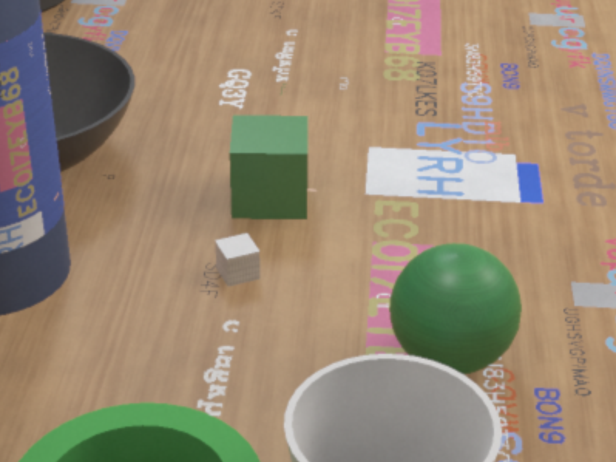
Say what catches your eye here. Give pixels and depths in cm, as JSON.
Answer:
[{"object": "cup", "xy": [389, 451], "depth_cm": 54.4}, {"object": "cube", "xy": [269, 167], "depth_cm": 73.9}, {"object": "block", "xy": [236, 260], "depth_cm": 69.4}, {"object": "ball", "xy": [456, 306], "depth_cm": 59.9}]

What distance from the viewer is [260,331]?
0.67 meters

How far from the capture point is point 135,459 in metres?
0.55

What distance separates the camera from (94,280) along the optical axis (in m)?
0.70

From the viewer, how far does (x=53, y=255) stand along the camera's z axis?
26.93 inches

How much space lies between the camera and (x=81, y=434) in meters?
0.53

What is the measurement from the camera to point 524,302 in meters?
0.69

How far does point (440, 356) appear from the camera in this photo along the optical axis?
608mm
